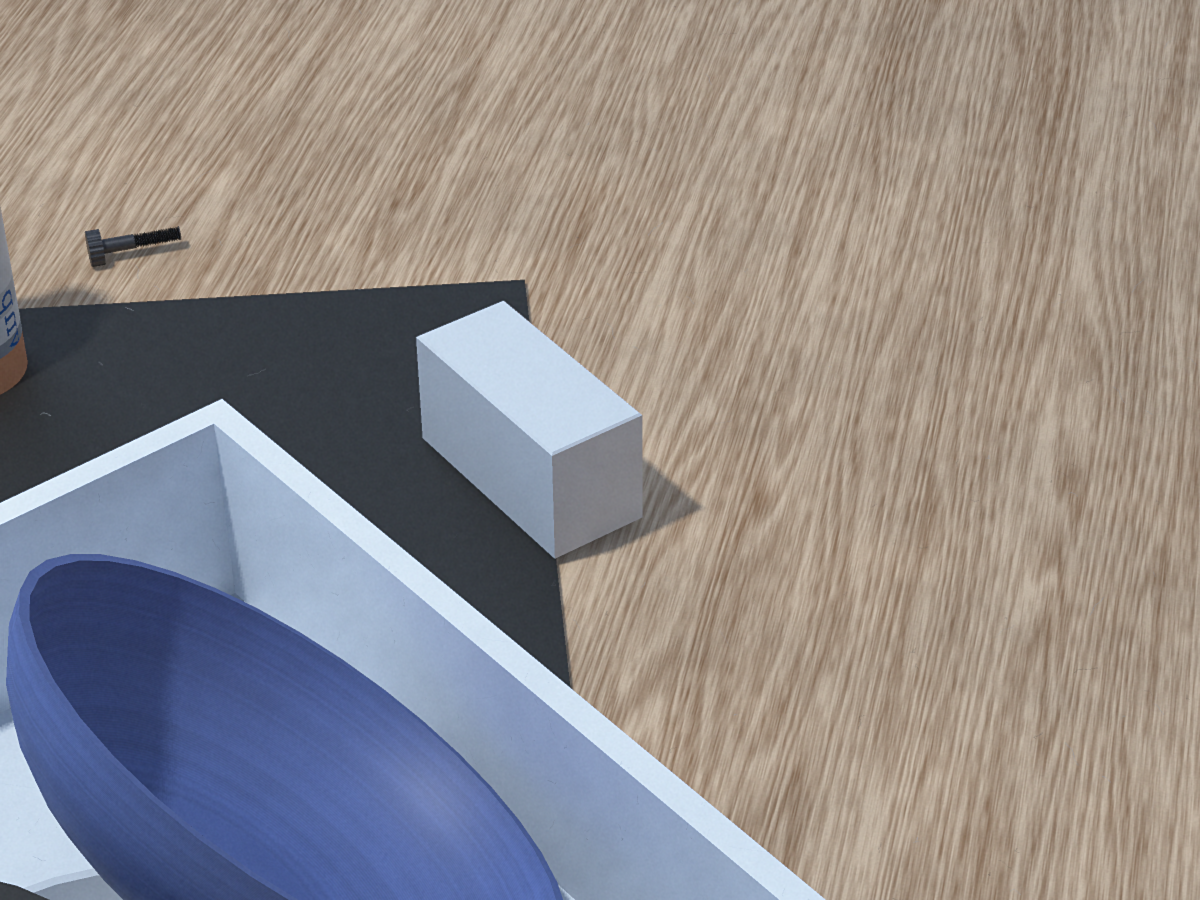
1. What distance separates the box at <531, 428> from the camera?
91.3 centimetres.
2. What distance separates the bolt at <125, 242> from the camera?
107.5 centimetres.
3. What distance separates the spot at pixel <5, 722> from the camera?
86.7 centimetres.
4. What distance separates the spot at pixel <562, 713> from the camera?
76.4 centimetres.
